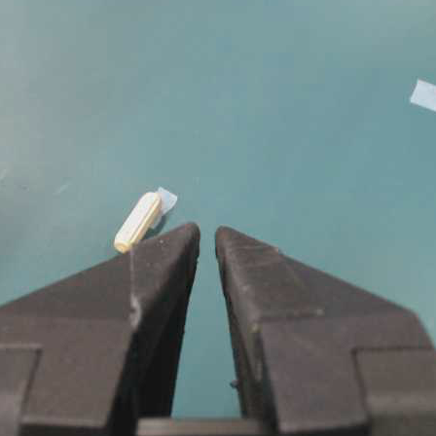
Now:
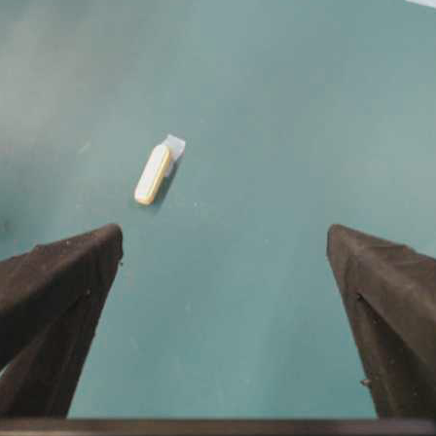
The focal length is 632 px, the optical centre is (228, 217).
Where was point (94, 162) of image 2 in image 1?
[73, 203]
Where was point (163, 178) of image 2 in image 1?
[149, 229]
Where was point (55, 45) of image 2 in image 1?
[49, 89]
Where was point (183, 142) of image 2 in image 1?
[175, 197]
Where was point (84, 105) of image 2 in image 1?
[70, 148]
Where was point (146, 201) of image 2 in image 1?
[126, 248]
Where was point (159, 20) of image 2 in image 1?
[161, 83]
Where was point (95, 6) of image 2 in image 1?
[97, 62]
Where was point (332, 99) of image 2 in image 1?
[336, 178]
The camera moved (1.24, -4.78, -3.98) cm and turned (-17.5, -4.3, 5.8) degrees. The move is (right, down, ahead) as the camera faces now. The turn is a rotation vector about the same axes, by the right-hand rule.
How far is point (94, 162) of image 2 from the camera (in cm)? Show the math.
Same point in image 1: (73, 203)
Lens distortion: small
Without the rotation = (73, 203) rotated by (17.5, 4.3, -5.8) degrees = (105, 19)
Shift in y = 19 - 162 = -143 px
Pixels from centre = 19 - 217 = -198 px
Depth = (focal length * move down - pixels from centre * move ahead) / shift = (632 * (-4.78) - (-198) * (-3.98)) / (-143) = (-3020.96 - 788.04) / (-143) = -3809 / (-143) = 26.6 cm
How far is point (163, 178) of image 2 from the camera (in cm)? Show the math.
Same point in image 1: (149, 229)
Lens distortion: small
Without the rotation = (149, 229) rotated by (17.5, 4.3, -5.8) degrees = (187, 38)
Shift in y = 38 - 178 = -140 px
Pixels from centre = 38 - 217 = -179 px
Depth = (focal length * move down - pixels from centre * move ahead) / shift = (632 * (-4.78) - (-179) * (-3.98)) / (-140) = (-3020.96 - 712.42) / (-140) = -3733.38 / (-140) = 26.7 cm
